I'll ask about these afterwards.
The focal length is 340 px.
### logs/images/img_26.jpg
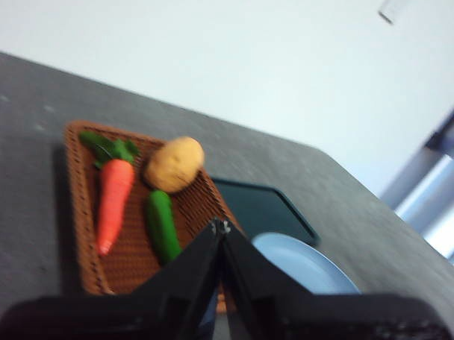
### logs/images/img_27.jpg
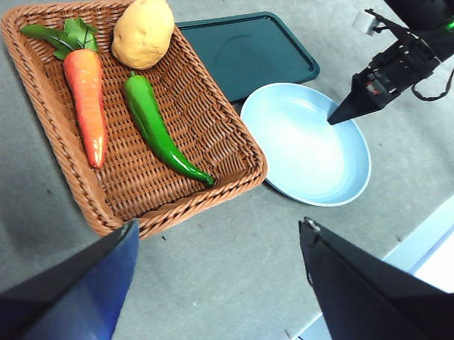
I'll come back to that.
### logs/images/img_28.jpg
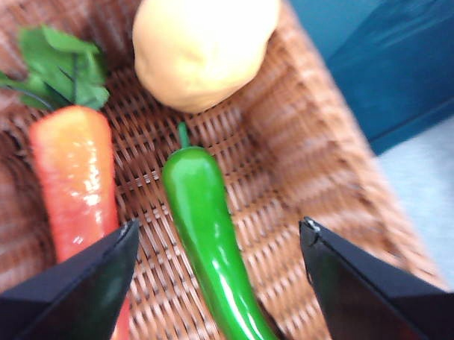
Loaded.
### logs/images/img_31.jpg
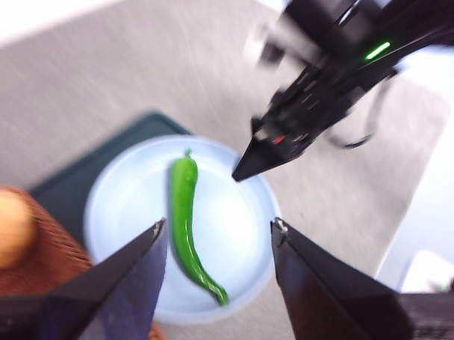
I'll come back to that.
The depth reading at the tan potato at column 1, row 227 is 36.2 cm.
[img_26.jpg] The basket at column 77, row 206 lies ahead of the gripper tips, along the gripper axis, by 16.6 cm.
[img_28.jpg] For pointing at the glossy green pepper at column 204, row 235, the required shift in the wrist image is down.
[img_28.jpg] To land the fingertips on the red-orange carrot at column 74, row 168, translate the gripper 7.4 cm left, 0.8 cm up and 4.5 cm forward.
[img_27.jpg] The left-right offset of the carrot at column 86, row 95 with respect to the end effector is 14.2 cm left.
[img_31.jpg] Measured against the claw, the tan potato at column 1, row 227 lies left.
